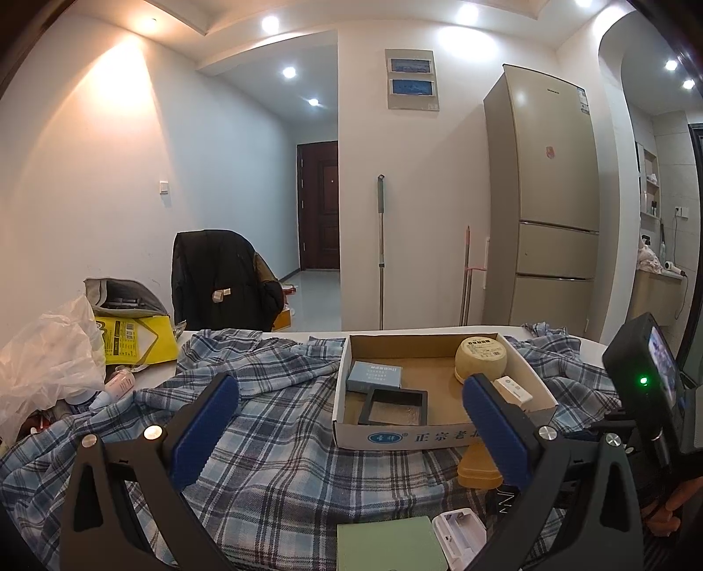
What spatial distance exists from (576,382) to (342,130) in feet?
5.679

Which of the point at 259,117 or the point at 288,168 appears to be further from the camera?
the point at 288,168

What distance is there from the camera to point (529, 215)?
1001mm

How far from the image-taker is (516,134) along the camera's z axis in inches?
35.57

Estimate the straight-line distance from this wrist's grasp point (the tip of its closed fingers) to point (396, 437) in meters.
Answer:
0.140

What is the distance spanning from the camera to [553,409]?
0.210 metres

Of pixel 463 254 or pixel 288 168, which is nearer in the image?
pixel 463 254

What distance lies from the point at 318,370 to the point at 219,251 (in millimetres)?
1190

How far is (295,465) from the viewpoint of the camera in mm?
203

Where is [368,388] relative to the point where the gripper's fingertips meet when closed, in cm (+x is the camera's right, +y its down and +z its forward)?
(2.1, 7.8, 18.8)

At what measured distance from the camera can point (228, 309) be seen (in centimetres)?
132.4

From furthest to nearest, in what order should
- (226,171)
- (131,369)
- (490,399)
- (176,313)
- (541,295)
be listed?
1. (226,171)
2. (176,313)
3. (541,295)
4. (131,369)
5. (490,399)

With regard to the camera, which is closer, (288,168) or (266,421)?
(266,421)

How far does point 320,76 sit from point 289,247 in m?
2.594

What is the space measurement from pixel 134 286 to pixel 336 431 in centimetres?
53.9

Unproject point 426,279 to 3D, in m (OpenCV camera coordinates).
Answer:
(0.468, -0.109, 1.646)

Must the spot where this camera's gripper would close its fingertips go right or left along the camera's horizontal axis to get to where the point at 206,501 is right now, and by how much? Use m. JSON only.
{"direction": "left", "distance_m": 0.126}

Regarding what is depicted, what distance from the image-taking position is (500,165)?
1.192 m

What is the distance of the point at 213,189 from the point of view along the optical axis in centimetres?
213.5

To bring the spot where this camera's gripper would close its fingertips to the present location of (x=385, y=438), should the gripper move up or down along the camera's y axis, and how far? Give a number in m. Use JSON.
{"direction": "down", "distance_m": 0.097}

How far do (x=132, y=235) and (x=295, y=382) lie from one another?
67.73 inches

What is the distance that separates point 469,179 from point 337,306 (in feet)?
6.231

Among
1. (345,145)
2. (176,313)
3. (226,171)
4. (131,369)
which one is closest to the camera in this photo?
(131,369)

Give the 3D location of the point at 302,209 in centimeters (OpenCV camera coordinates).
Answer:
(-82.7, -147.3, 434.6)

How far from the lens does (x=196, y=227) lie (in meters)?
1.970

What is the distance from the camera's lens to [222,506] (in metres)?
0.158

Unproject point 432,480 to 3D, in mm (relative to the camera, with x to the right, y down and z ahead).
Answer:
(73, 166, 194)
